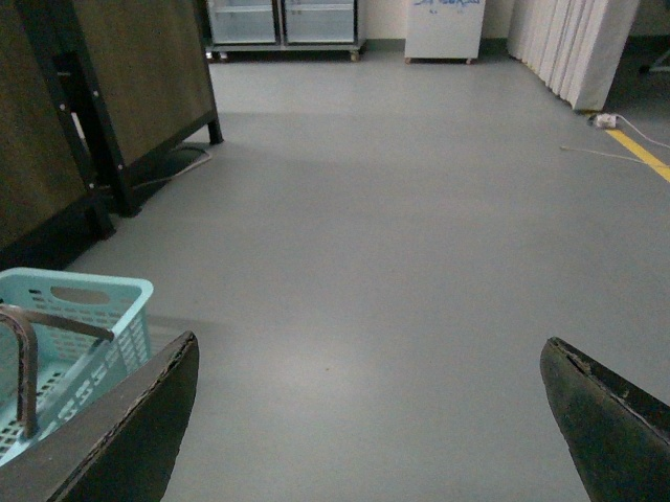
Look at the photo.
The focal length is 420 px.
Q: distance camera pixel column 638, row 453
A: Around 72 millimetres.
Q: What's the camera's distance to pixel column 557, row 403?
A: 93 millimetres, roughly.
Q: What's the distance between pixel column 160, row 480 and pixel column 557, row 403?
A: Roughly 86 millimetres in a straight line.
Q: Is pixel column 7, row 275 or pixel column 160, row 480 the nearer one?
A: Looks like pixel column 160, row 480.
